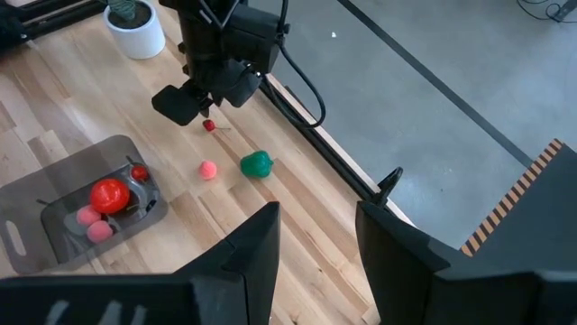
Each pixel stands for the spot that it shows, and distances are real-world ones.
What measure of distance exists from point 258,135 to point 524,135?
1.899 meters

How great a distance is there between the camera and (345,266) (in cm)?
49.8

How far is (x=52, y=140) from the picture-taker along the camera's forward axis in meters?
0.527

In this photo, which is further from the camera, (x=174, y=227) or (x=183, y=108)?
(x=174, y=227)

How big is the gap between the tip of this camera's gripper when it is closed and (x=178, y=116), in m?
0.373

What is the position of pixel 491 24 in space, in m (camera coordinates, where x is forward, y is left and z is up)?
(2.160, -1.474, 1.034)

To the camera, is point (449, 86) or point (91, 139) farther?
point (449, 86)

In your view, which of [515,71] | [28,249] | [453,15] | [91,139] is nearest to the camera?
[28,249]

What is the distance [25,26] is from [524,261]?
79.76 inches

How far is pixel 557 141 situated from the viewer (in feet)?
5.787

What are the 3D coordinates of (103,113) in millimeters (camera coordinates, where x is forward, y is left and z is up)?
(561, 370, 97)

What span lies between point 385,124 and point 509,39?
132.5 centimetres

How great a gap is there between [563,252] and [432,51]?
1.384m

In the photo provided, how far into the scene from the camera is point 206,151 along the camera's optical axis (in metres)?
0.554

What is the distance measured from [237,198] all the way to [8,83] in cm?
50.4

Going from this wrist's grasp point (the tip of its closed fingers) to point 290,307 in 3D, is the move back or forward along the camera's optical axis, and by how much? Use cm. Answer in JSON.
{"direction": "forward", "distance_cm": 35.5}

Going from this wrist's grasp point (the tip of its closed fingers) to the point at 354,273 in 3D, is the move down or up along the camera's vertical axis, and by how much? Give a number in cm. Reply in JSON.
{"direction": "down", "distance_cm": 16.7}

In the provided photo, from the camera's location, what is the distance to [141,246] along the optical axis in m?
0.474

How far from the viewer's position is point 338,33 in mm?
1948

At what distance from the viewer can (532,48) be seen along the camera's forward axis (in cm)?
210.0

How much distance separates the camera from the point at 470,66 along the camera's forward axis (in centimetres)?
196.2

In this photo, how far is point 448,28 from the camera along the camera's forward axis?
6.861 feet

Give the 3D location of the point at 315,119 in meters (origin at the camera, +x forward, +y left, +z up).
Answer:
(0.603, -0.043, 0.090)

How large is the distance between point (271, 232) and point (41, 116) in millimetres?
665

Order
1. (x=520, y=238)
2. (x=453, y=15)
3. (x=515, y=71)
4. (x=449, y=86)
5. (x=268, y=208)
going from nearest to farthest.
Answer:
1. (x=268, y=208)
2. (x=520, y=238)
3. (x=449, y=86)
4. (x=515, y=71)
5. (x=453, y=15)

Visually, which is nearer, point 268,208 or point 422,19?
point 268,208

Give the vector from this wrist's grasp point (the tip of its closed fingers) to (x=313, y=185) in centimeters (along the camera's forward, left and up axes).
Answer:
(44.1, -2.5, -2.3)
